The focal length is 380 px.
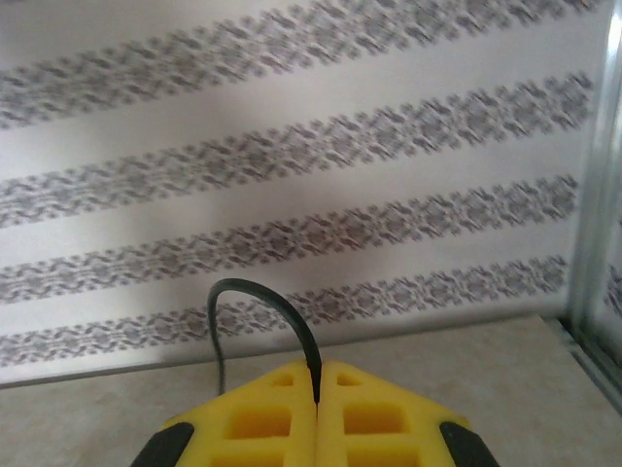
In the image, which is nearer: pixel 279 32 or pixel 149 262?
pixel 279 32

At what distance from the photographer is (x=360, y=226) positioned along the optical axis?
57.6 cm

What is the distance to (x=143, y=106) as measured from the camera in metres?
0.503

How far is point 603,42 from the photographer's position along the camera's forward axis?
455 millimetres

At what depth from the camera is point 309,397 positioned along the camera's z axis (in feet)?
0.239

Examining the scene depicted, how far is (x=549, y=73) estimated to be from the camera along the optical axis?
0.472m

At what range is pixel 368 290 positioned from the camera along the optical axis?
0.628m

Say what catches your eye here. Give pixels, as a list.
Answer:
- thin black cable [254,293]

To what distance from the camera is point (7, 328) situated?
67.5 cm

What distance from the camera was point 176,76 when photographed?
1.594ft

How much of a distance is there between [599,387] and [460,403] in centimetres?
18.4

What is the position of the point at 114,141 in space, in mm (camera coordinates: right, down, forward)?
(-272, -133, 524)

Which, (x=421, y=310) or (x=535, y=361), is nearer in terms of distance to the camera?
(x=535, y=361)

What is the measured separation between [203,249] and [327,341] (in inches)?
10.38

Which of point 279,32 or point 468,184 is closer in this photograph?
point 279,32

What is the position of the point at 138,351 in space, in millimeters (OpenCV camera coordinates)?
(-316, 208, 695)

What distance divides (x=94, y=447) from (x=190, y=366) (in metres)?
0.178

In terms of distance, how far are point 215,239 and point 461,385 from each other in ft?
1.378
